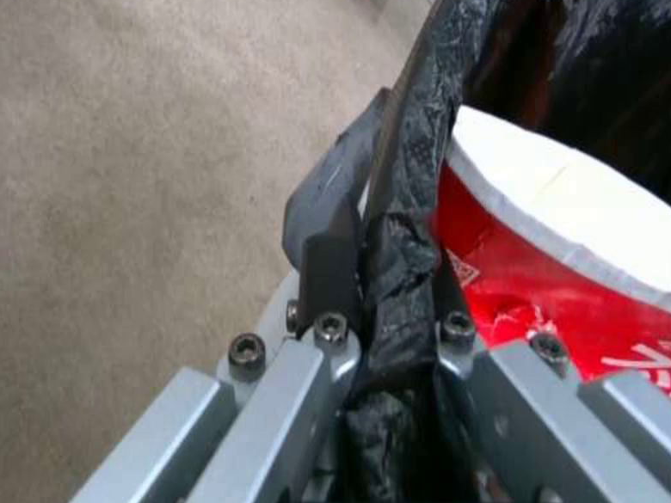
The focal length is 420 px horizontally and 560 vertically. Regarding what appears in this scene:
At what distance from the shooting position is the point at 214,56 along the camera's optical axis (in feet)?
2.59

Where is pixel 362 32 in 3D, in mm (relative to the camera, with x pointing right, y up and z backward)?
(88, 531, -1325)

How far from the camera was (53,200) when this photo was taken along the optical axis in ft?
1.62

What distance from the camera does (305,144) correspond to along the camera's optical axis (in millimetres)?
879

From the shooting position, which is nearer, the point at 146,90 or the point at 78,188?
the point at 78,188

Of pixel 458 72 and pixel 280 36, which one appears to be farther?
pixel 280 36

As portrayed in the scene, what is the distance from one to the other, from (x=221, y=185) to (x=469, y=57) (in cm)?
59.7

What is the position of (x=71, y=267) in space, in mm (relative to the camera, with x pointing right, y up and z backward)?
(-307, -14, -480)

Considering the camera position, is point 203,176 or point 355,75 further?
point 355,75

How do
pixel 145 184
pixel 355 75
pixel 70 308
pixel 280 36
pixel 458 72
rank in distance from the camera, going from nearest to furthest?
1. pixel 458 72
2. pixel 70 308
3. pixel 145 184
4. pixel 280 36
5. pixel 355 75

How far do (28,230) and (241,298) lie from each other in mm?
271

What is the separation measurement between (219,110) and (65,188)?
0.30 metres

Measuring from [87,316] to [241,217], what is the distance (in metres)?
0.27

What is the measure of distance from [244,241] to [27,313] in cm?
30.2

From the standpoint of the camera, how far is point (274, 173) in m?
0.78

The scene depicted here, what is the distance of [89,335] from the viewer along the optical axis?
0.47m

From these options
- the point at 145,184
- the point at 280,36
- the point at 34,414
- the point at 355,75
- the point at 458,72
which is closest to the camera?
the point at 458,72

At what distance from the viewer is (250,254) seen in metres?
0.67

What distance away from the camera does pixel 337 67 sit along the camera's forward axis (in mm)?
1108

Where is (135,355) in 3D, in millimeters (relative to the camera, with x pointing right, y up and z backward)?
(-235, -92, -491)

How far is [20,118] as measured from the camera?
1.646ft

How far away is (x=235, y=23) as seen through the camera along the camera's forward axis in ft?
2.88

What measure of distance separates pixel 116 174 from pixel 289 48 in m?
0.55
